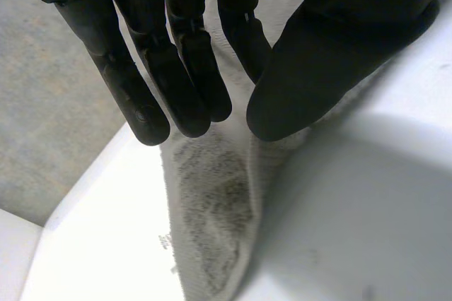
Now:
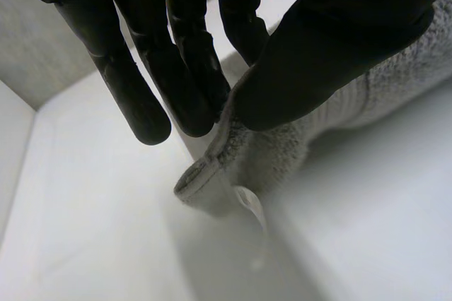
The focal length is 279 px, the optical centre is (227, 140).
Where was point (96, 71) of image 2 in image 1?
[96, 158]
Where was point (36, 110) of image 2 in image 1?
[43, 226]
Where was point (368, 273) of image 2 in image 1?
out of view
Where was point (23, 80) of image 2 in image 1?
[20, 196]
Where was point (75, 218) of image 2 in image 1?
out of view
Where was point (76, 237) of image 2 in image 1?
out of view
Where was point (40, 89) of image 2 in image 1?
[42, 199]
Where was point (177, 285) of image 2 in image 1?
out of view
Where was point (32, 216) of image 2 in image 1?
out of view
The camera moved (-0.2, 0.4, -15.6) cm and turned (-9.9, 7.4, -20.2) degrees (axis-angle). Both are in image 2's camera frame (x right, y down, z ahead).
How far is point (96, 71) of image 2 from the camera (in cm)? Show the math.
Match in image 1: (96, 158)
Lens distortion: small
Without the rotation = (96, 158) rotated by (9.9, -7.4, 20.2) degrees = (57, 53)
Disparity in x = 57 − 96 = -39 px
Pixels from centre = 57 − 227 = -170 px
Depth = (focal length × move right − pixels from centre × move ahead) / disparity = (279 × (-0.2) − (-170) × (-15.6)) / (-39) = (-55.8 − 2652) / (-39) = -2707.8 / (-39) = 69.4 cm
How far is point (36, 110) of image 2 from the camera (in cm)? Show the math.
Match in image 1: (43, 226)
Lens distortion: small
Without the rotation = (43, 226) rotated by (9.9, -7.4, 20.2) degrees = (-21, 102)
Disparity in x = -21 − 36 = -57 px
Pixels from centre = -21 − 227 = -248 px
Depth = (focal length × move right − pixels from centre × move ahead) / disparity = (279 × (-0.2) − (-248) × (-15.6)) / (-57) = (-55.8 − 3868.8) / (-57) = -3924.6 / (-57) = 68.9 cm
